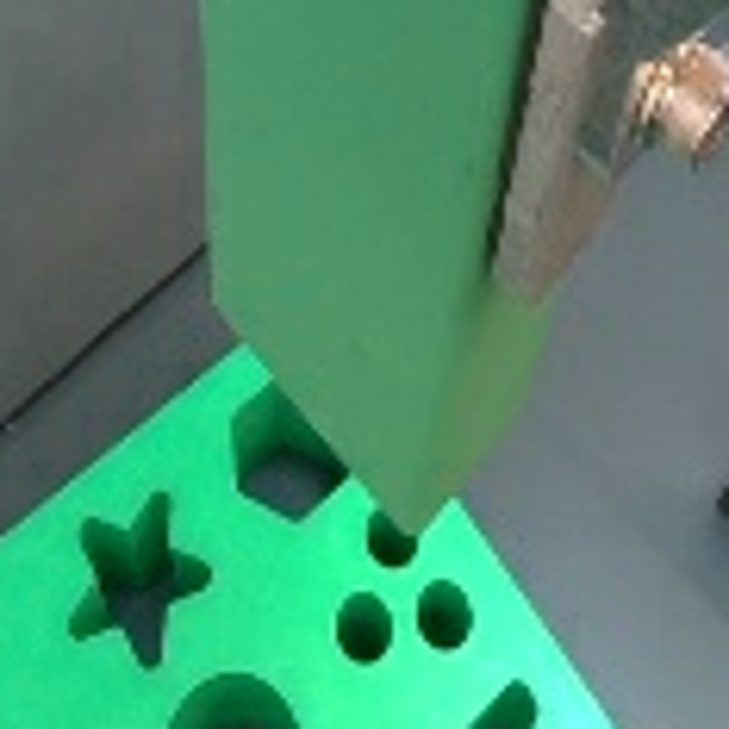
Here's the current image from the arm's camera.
### How far back from the lens is point <115, 152>? In m, please. Round it.
about 0.48 m

### How far does point <551, 246> lie from the point of view of this shot? In m, please. Round it.
about 0.13 m

### Quick check: how far is point <551, 246> from point <115, 152>? In m, please. Round it.
about 0.38 m

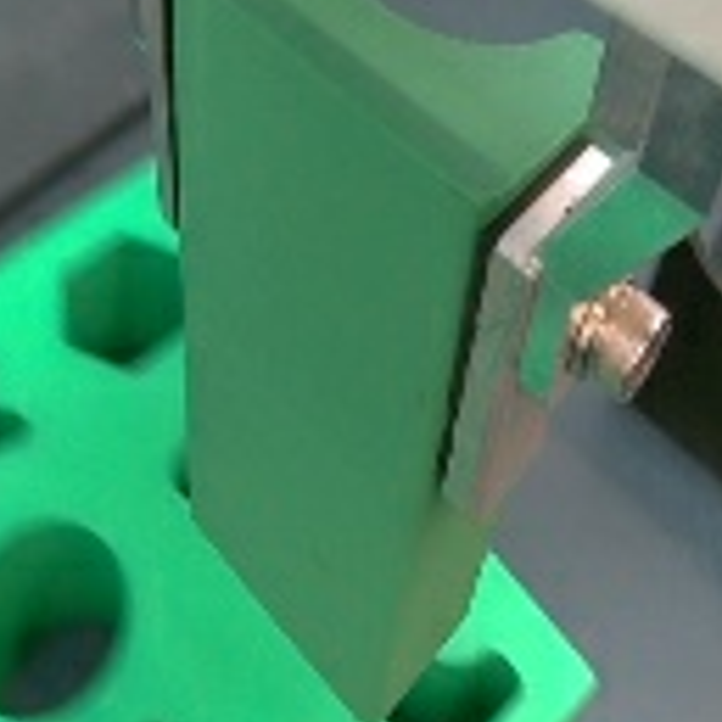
### How far back from the lens is point <668, 433>? In m, please. Round it.
about 0.37 m

### How far does point <209, 2> lie from the point of view of this shot? In m, please. Round it.
about 0.13 m

### Quick check: how far is point <165, 719> from point <668, 433>? In m, please. Round it.
about 0.23 m

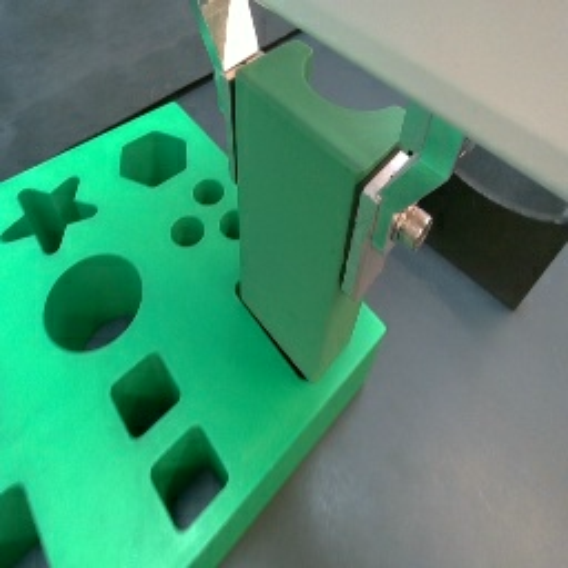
### How far back from the lens is point <453, 282>? In m, please. Round it.
about 0.28 m

### How far does point <189, 356> lie from the point of view of this shot? In m, please. Round it.
about 0.18 m

### Quick check: how far is point <209, 134> from point <189, 404>? In m, please. Round it.
about 0.25 m

